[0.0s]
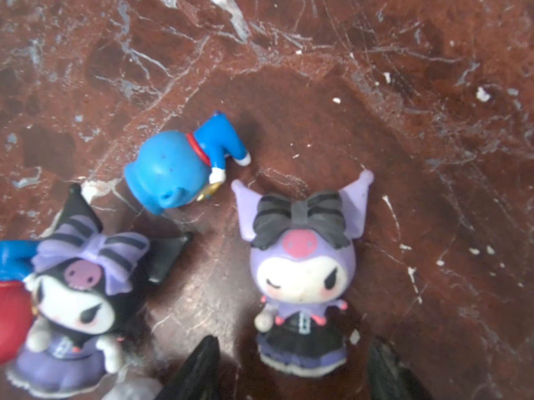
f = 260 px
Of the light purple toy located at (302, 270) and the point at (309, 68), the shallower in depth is the light purple toy located at (302, 270).
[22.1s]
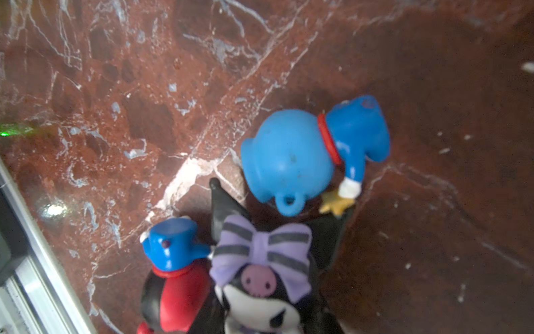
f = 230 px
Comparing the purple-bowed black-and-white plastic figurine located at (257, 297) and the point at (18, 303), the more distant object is the point at (18, 303).
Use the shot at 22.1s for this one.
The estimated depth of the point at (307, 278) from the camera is 0.07 metres.
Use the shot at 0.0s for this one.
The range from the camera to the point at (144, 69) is 0.14 metres.
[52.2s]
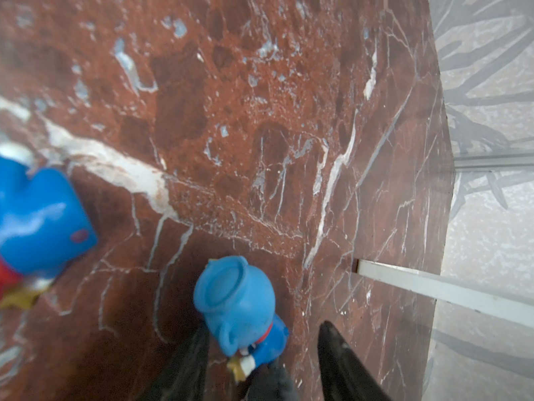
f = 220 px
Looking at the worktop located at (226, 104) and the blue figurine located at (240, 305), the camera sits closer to the blue figurine.
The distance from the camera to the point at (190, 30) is 0.09 metres.
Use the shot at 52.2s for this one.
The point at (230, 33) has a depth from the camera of 0.10 metres.
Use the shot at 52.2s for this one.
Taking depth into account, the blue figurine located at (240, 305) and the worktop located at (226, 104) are 0.08 metres apart.
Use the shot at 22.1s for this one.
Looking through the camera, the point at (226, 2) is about 0.10 metres away.
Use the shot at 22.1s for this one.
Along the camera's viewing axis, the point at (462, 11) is 0.07 metres out.
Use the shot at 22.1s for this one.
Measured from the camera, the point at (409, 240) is 0.09 metres away.
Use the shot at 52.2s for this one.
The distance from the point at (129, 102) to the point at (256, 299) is 0.08 metres.
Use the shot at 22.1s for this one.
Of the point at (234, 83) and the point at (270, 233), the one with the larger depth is the point at (234, 83).
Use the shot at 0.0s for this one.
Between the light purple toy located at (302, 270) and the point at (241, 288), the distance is 0.04 metres.
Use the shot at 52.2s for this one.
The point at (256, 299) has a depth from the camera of 0.08 metres.
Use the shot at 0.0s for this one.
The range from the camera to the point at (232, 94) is 0.13 metres.
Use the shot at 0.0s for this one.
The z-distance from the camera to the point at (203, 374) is 0.08 metres.
